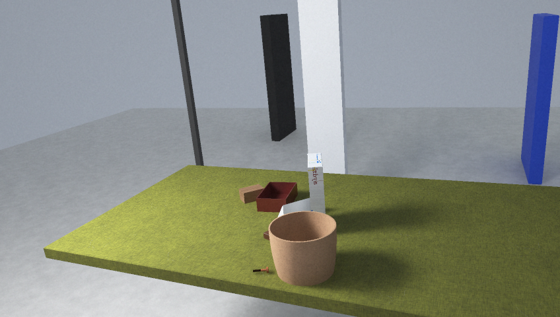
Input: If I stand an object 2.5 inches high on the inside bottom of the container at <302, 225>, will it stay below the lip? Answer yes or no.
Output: Yes.
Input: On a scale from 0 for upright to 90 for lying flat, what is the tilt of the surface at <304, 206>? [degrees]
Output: 0°.
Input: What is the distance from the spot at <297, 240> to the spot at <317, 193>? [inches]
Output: 4.6 inches.
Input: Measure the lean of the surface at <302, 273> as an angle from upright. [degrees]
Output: 7°.
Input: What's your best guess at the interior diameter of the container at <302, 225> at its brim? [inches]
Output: 4.9 inches.
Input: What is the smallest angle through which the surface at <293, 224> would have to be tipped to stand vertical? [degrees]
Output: 2°.
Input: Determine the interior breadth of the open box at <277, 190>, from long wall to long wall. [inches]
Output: 3.0 inches.
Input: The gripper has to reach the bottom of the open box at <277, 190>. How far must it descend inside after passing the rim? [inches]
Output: 1.4 inches.
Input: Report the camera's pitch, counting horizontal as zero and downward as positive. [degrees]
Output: 18°.
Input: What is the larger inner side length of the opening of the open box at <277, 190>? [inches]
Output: 4.5 inches.
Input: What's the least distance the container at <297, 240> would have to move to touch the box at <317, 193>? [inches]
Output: 2.8 inches.
